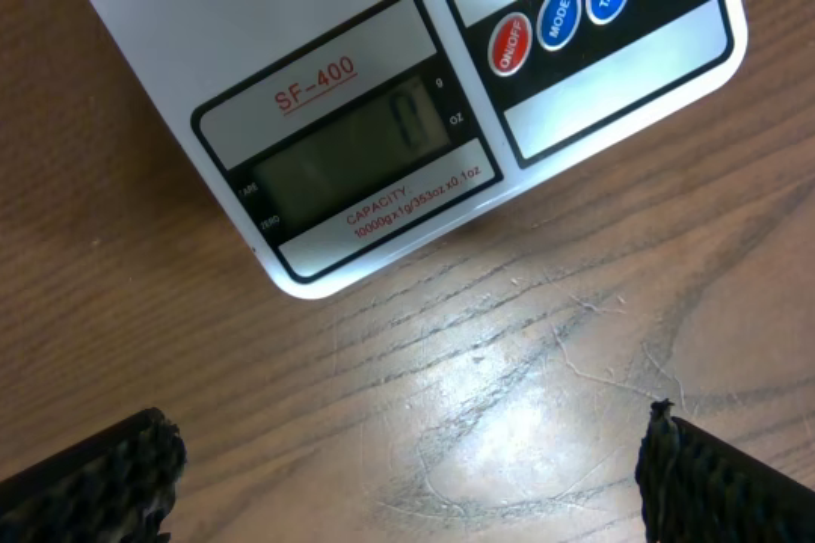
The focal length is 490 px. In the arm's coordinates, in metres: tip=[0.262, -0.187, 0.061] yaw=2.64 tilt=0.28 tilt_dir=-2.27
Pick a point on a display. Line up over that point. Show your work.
Display: at (331, 168)
Where the gripper would land: (398, 331)
Error right in the image ≈ -0.019 m
Error up in the image ≈ 0.053 m
Image right, in the arm's axes = (cos(yaw), sin(yaw)) = (cos(2.64), sin(2.64)) = (-0.877, 0.481)
Image up, in the arm's axes = (-sin(yaw), cos(yaw)) = (-0.481, -0.877)
Move = error right · image right + error up · image up = -0.019 · (-0.877, 0.481) + 0.053 · (-0.481, -0.877) = (-0.009, -0.056) m
New position = tip + move = (0.262, -0.187) + (-0.009, -0.056) = (0.253, -0.243) m
Distance to move = √((-0.009)² + (-0.056)²) = 0.057 m
Lined up before the move (within 0.02 m)? 0.057 ≥ 0.02, so no
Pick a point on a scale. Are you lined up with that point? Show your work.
Scale: at (369, 115)
Where the gripper would land: (398, 331)
Error right in the image ≈ -0.008 m
Error up in the image ≈ 0.067 m
Image right, in the arm's axes = (cos(yaw), sin(yaw)) = (cos(2.64), sin(2.64)) = (-0.877, 0.481)
Image up, in the arm's axes = (-sin(yaw), cos(yaw)) = (-0.481, -0.877)
Move = error right · image right + error up · image up = -0.008 · (-0.877, 0.481) + 0.067 · (-0.481, -0.877) = (-0.025, -0.063) m
New position = tip + move = (0.262, -0.187) + (-0.025, -0.063) = (0.237, -0.250) m
Distance to move = √((-0.025)² + (-0.063)²) = 0.068 m
Lined up (within 0.02 m)? 0.068 ≥ 0.02, so no
